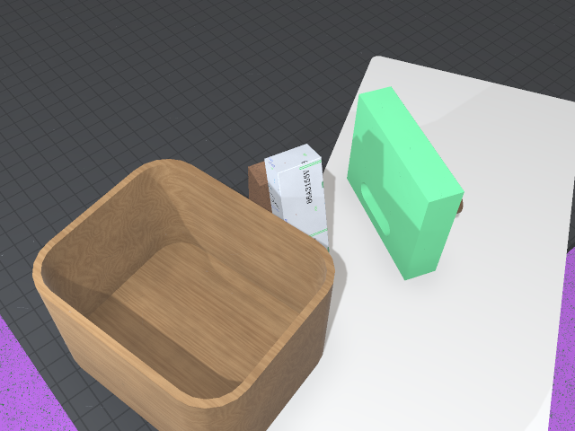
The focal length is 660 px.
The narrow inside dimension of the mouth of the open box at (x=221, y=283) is 0.19 m.
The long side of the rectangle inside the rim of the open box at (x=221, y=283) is 0.24 m.
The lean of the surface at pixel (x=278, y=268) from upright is 0°.
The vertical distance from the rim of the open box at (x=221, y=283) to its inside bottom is 0.15 m.
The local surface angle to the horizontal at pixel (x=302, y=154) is 16°.
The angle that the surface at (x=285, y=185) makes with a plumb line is 16°.
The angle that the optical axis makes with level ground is 52°.
